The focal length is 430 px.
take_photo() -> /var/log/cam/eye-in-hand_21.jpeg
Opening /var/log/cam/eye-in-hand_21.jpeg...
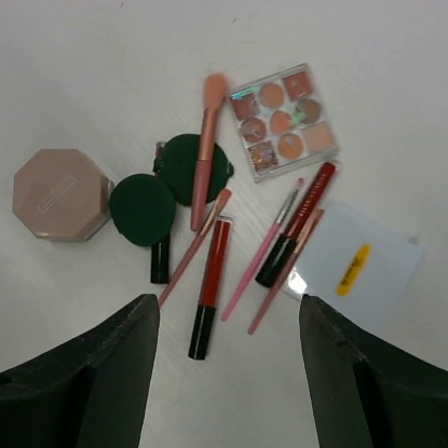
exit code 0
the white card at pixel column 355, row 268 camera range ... 29.7 cm
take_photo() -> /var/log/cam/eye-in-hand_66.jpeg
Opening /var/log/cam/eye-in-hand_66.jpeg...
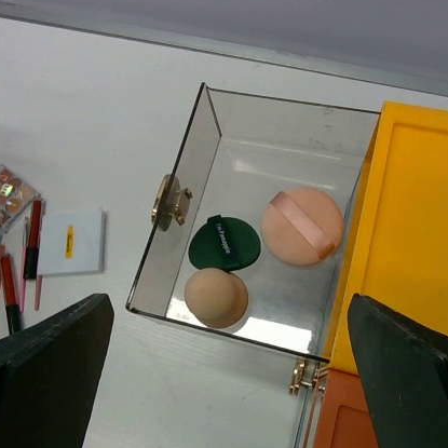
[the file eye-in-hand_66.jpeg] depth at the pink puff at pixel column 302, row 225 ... 29.6 cm
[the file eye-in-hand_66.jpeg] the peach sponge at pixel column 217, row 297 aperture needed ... 4.3 cm
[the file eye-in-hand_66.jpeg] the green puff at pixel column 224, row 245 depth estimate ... 30.2 cm
